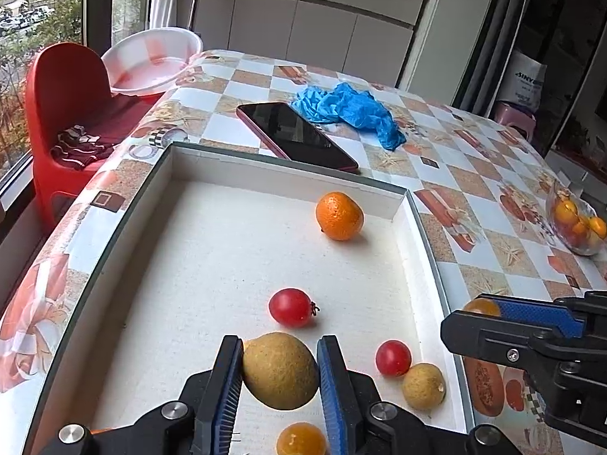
Does the round tan-brown fruit near <281, 376> have a width below 60 mm? Return JSON.
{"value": true}
Judging by the image, which way, down or up, should the white tray near <219, 230> go to reach the round tan-brown fruit near <281, 376>? Return JSON.
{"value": "down"}
Does the white tray near <219, 230> have to move farther from or closer to the camera to get to the round tan-brown fruit near <281, 376>? Return JSON.
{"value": "closer"}
